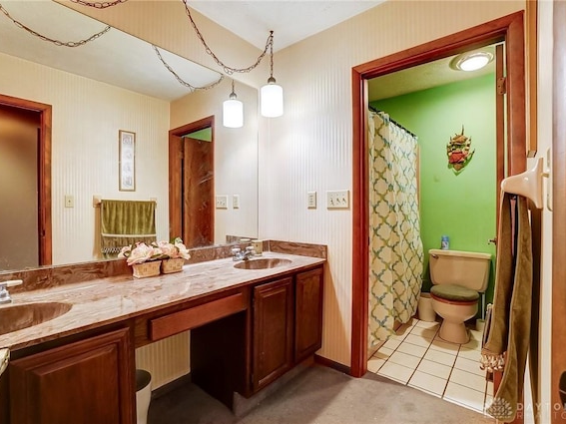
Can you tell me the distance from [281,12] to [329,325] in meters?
2.19

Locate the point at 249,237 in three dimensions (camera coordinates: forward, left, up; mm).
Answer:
(2285, 278, -210)

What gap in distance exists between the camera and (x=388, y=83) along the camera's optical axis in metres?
2.89

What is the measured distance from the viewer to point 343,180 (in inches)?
78.8

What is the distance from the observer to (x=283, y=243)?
7.53 feet

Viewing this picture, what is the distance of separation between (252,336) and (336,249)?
0.85 metres

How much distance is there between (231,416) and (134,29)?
2.22 metres

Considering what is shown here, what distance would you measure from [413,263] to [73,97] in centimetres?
298

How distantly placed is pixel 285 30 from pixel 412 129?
182 centimetres

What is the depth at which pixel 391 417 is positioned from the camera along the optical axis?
62.6 inches

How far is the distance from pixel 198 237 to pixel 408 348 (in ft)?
6.36

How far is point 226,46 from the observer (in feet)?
6.69

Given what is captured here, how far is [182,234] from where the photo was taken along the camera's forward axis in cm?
187

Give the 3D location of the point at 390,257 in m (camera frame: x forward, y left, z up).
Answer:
(2.44, -0.91, -0.39)

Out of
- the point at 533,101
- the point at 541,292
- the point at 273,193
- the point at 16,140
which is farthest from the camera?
the point at 273,193

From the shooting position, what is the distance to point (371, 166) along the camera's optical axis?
2.26 meters

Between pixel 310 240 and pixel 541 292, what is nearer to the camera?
pixel 541 292

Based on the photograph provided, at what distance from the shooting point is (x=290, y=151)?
2252 millimetres

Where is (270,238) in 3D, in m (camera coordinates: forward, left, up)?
(2.38, 0.11, -0.23)

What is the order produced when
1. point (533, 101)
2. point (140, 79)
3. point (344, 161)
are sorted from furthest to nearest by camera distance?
point (344, 161) → point (140, 79) → point (533, 101)

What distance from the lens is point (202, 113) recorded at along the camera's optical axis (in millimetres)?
2002

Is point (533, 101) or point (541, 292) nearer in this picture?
point (541, 292)

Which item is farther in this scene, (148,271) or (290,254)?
(290,254)
